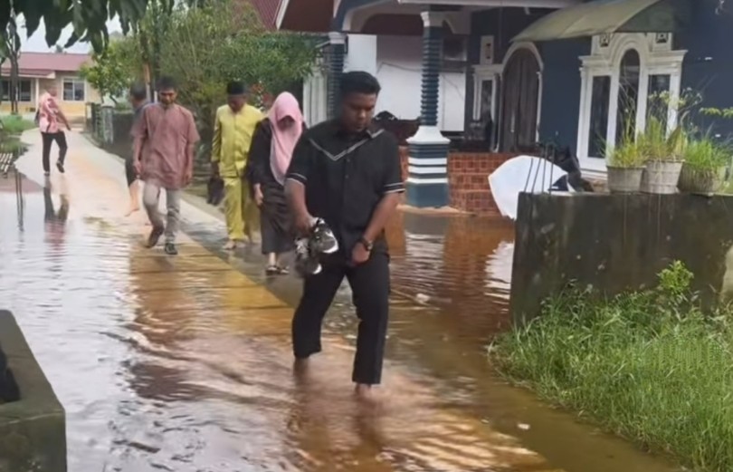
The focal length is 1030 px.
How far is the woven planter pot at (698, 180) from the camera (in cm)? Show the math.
Edges: (679, 175), (724, 180)
Physical size: about 28.9 cm
Apparent size = sqrt((724 - 679)^2 + (180 - 175)^2) = 45 px
Depth = focal length * physical size / apparent size = 1030 * 28.9 / 45 = 661.5 cm
